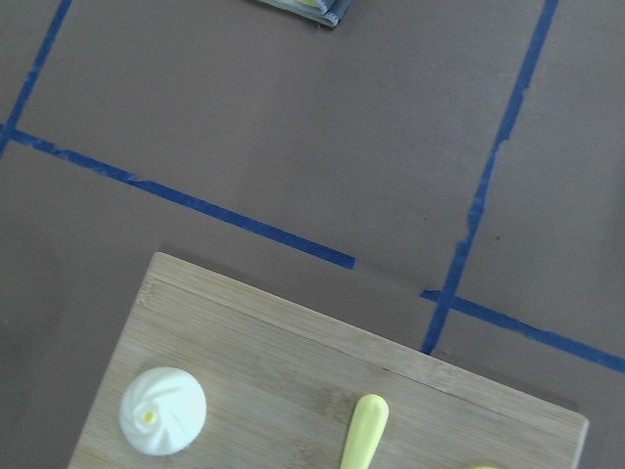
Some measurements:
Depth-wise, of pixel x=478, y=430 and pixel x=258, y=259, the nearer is pixel x=478, y=430.
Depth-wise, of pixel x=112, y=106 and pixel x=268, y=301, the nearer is pixel x=268, y=301.
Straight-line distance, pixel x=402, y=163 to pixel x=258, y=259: 13.5 cm.
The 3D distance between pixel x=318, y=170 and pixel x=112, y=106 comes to 18.7 cm.
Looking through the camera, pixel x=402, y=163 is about 35.1 cm away.
